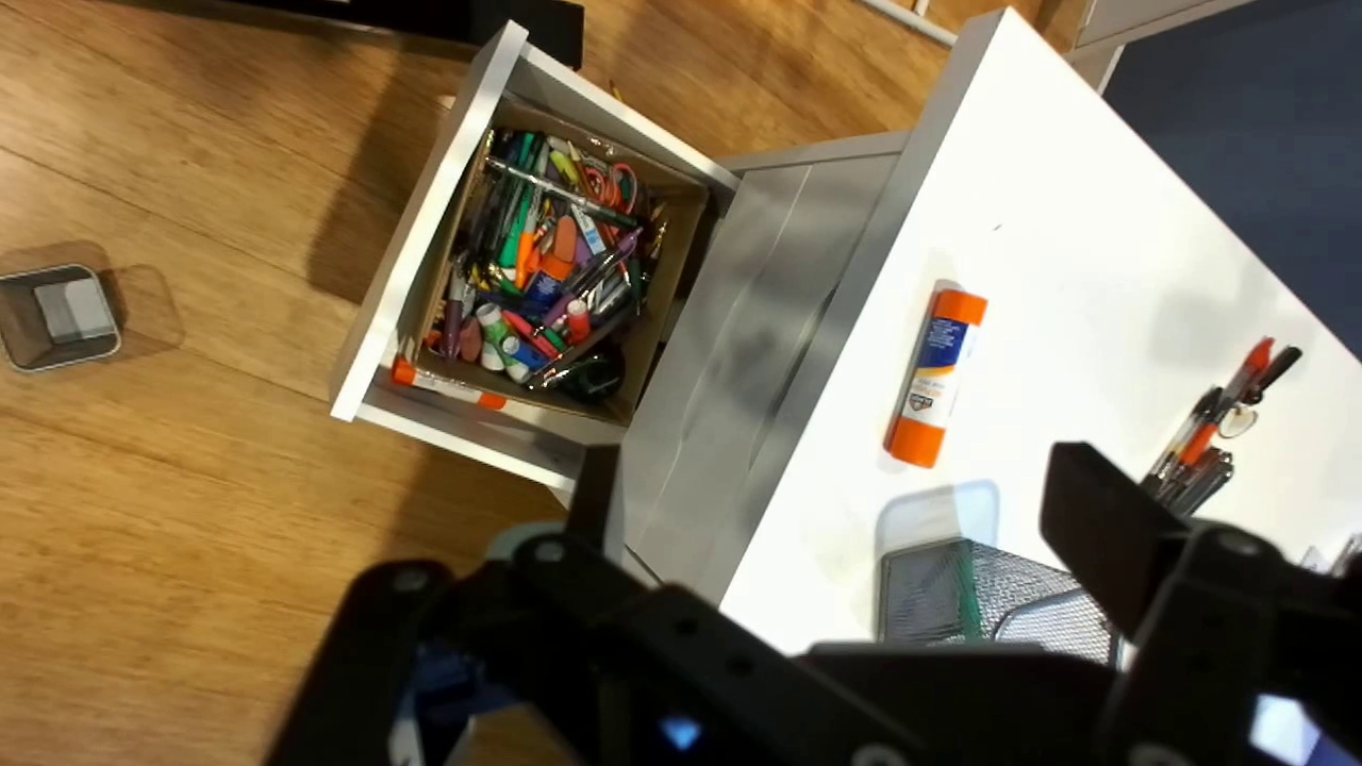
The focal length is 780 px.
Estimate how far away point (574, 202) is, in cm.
71.7
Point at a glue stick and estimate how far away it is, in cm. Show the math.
Pixel: (958, 310)
Edge pixels: (908, 462), (964, 293)
Apparent size = sqrt((964 - 908)**2 + (462 - 293)**2) = 178 px
True size ~ 10.7 cm
Distance from the camera = focal length * true size / apparent size = 780 * 10.7 / 178 = 46.9 cm
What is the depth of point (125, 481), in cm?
96.9
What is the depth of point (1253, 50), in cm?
132.8
